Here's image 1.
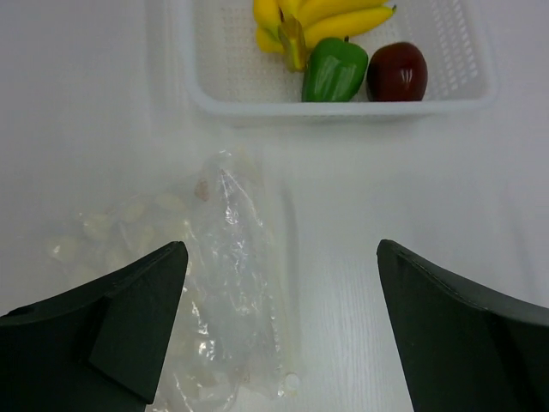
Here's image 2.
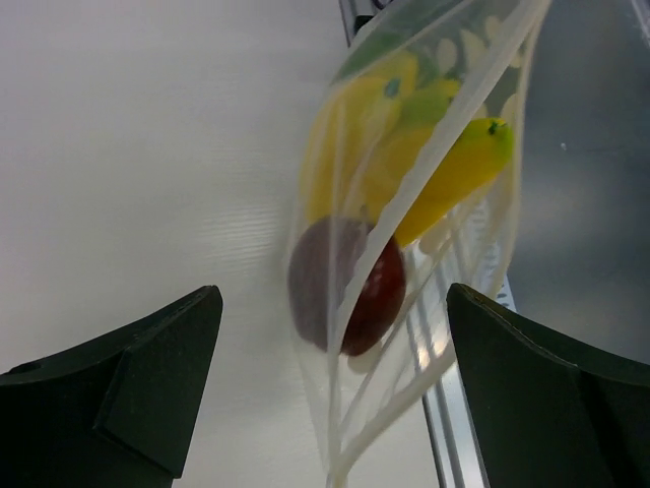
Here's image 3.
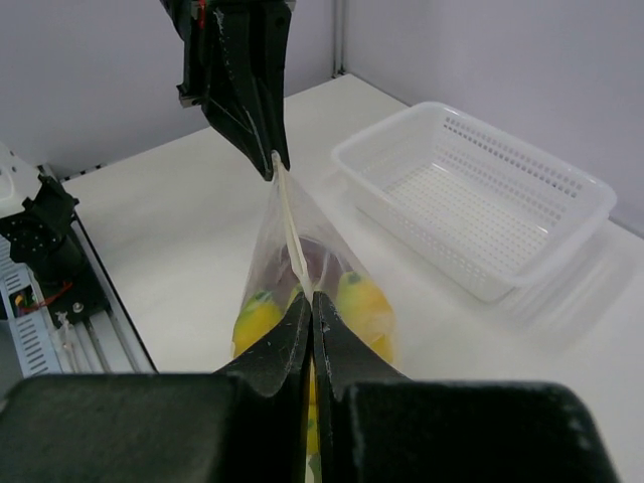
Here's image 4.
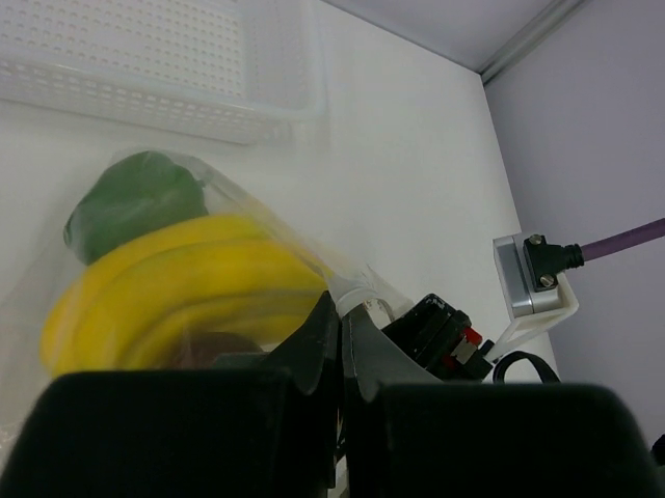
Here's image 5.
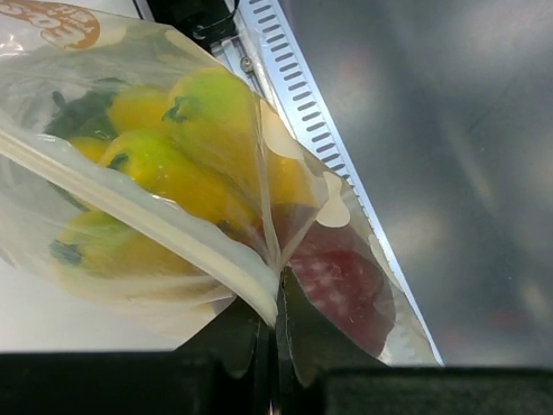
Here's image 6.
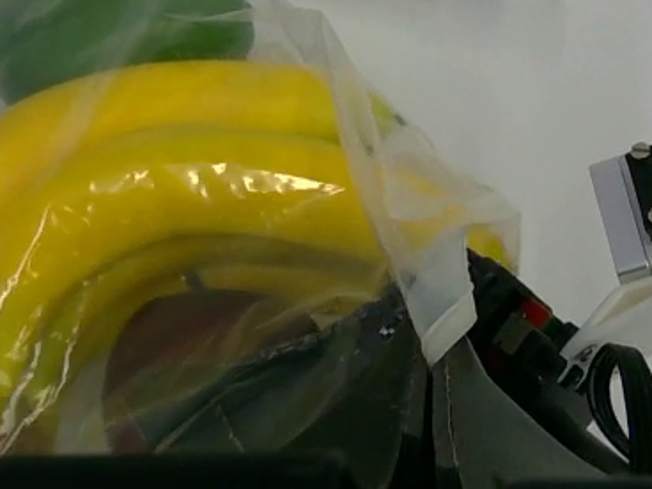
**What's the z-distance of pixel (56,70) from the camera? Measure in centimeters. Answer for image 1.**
40.3 cm

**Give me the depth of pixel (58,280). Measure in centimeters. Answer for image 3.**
55.0 cm

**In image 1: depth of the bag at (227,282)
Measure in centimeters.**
37.4 cm

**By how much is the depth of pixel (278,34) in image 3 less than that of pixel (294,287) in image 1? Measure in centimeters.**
10.0 cm

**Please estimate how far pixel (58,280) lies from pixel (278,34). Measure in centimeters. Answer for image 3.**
47.6 cm

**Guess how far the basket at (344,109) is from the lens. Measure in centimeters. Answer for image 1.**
33.3 cm

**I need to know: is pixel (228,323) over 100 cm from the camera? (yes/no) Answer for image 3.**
no

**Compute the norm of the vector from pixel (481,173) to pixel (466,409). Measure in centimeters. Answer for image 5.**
42.9 cm

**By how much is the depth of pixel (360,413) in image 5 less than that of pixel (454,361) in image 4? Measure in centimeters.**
13.2 cm

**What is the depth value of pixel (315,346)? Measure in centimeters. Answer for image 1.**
37.3 cm

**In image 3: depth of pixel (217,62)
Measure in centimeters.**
29.1 cm

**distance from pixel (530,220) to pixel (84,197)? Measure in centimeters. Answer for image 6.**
28.6 cm

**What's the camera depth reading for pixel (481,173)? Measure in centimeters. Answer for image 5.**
41.7 cm

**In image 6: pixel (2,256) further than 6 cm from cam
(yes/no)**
yes

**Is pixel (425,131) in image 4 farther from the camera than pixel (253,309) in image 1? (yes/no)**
yes

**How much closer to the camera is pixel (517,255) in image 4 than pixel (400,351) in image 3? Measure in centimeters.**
30.7 cm

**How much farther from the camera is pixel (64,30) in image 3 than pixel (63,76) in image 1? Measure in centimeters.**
25.2 cm

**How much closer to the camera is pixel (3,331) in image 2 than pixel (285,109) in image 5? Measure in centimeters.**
10.5 cm

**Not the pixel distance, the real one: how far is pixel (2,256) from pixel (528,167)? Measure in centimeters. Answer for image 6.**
31.0 cm

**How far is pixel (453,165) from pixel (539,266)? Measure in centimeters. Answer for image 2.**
32.8 cm

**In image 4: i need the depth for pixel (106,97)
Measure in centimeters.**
32.0 cm

